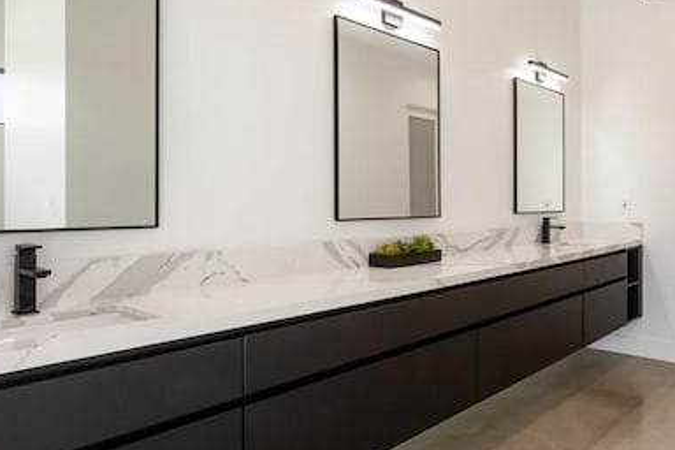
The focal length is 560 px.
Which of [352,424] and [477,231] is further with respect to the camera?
[477,231]

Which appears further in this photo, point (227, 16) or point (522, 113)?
point (522, 113)

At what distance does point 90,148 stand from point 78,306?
51 centimetres

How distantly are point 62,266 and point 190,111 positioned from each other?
703 mm

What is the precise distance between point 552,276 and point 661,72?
234cm

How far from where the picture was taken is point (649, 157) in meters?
4.29

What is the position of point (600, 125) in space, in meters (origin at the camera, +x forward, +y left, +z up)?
(4.59, -2.26, 0.85)

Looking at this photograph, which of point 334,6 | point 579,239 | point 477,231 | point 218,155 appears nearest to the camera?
point 218,155

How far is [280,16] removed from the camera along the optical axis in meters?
2.46

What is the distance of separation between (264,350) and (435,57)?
7.16 ft

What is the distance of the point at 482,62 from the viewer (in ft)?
11.8

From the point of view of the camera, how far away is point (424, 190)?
3.18 m

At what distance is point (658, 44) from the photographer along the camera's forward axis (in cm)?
420

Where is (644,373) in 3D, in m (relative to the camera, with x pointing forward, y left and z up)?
(3.94, -2.24, -1.08)

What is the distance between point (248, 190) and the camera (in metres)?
2.36

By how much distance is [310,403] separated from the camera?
1.83 meters

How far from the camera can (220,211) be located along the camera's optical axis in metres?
2.28

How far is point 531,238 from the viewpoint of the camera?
4.08m

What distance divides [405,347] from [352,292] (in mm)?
363

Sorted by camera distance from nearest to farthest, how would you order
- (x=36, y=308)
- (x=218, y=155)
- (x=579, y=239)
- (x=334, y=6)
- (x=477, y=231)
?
1. (x=36, y=308)
2. (x=218, y=155)
3. (x=334, y=6)
4. (x=477, y=231)
5. (x=579, y=239)

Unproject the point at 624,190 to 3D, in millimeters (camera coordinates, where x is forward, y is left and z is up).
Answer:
(4446, -2389, 284)

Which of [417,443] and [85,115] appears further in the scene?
[417,443]

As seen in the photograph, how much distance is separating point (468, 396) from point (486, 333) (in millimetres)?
291
